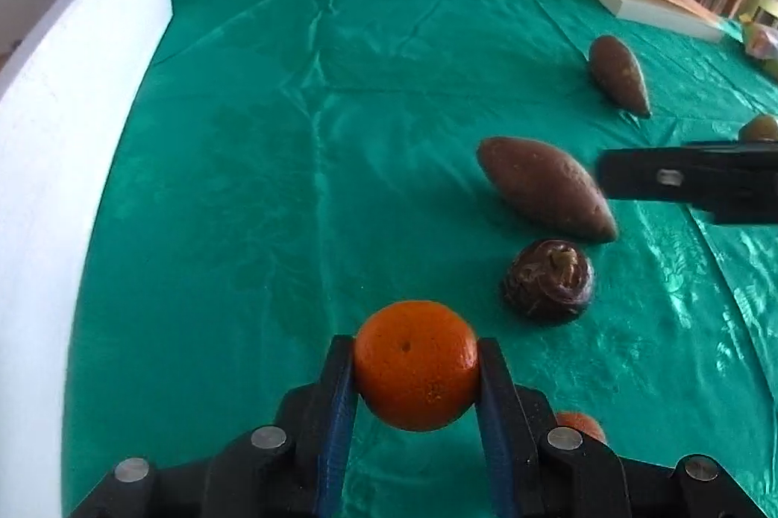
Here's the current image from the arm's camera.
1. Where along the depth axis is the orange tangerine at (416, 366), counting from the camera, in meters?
That's 0.105 meters.
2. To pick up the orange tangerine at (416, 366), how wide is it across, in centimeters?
I'd estimate 3.0 centimeters.
